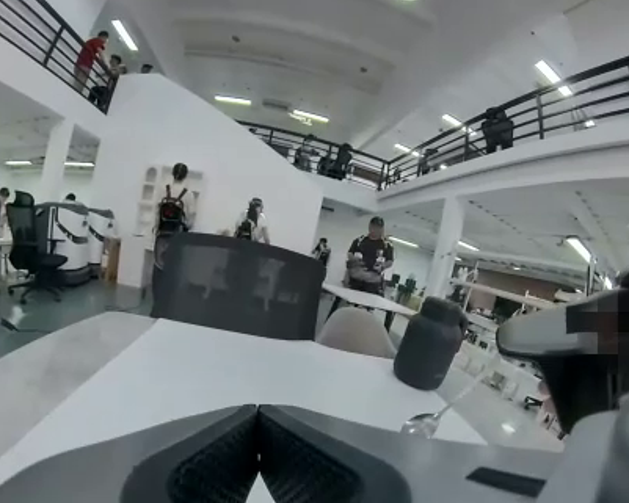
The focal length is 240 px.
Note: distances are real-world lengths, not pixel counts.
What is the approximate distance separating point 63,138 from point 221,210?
97.26 inches

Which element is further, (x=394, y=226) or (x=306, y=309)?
(x=394, y=226)

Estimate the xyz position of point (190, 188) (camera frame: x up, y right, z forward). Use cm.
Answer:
(93.7, -168.0, 302.0)

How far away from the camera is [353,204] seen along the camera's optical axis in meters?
4.893

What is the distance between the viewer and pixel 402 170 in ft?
15.472

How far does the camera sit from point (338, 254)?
17.310ft

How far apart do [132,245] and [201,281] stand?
10.093 feet

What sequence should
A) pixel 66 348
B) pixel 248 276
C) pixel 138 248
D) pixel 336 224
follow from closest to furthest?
pixel 66 348 → pixel 248 276 → pixel 138 248 → pixel 336 224

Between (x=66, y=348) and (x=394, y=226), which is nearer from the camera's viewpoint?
(x=66, y=348)

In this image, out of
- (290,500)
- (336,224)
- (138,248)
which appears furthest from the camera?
(336,224)

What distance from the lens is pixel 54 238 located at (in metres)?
1.634

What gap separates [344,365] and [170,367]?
0.393m

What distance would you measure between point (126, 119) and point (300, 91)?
3.713 metres

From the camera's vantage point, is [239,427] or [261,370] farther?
[261,370]

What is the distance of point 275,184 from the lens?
3.381 meters

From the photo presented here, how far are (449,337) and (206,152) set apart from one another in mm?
3521

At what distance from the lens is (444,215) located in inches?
134.79

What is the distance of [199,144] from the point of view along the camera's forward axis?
304.1 centimetres

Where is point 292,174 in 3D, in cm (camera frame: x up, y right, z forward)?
(112.6, -29.3, 346.1)

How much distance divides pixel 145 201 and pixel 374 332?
3.408m

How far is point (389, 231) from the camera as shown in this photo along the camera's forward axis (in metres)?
5.252

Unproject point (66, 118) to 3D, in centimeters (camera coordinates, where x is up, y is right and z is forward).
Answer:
(199.1, -305.4, 193.2)

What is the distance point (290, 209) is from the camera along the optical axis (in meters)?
3.465
